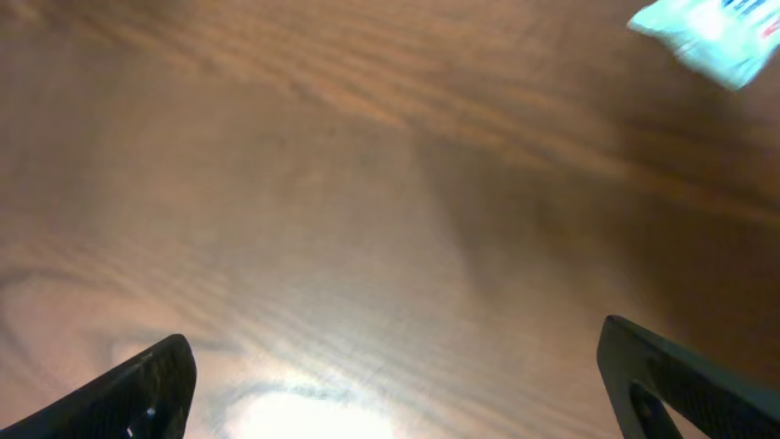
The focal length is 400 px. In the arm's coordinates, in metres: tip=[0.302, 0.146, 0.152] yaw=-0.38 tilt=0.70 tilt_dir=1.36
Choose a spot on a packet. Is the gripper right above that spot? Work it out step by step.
Packet: pixel (719, 32)
Going straight down, the gripper lands at: (422, 339)
Gap right in the image ≈ 0.178 m
Gap up in the image ≈ 0.175 m
Image right, in the arm's axes = (cos(yaw), sin(yaw)) = (cos(-0.38), sin(-0.38)) = (0.929, -0.371)
Image up, in the arm's axes = (-sin(yaw), cos(yaw)) = (0.371, 0.929)
Move = gap right × image right + gap up × image up = 0.178 × (0.929, -0.371) + 0.175 × (0.371, 0.929) = (0.230, 0.097) m
Goal = tip + move = (0.302, 0.146) + (0.230, 0.097) = (0.532, 0.243) m
Length of the move = √(0.230² + 0.097²) = 0.250 m
Lined up (within 0.02 m)? 0.250 ≥ 0.02, so no
